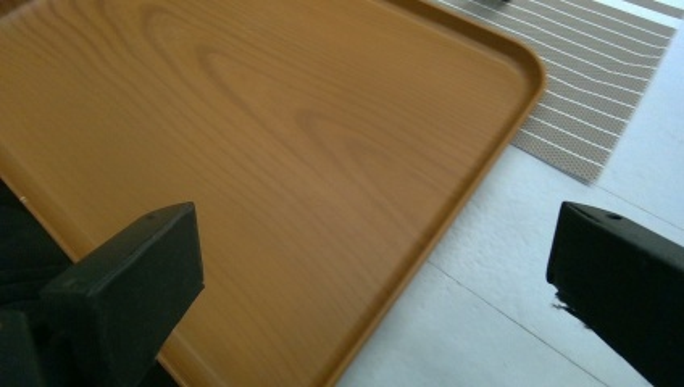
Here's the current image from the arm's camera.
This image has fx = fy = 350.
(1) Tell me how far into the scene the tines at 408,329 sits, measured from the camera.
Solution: I'd need a view that shows the tines, and this one doesn't.
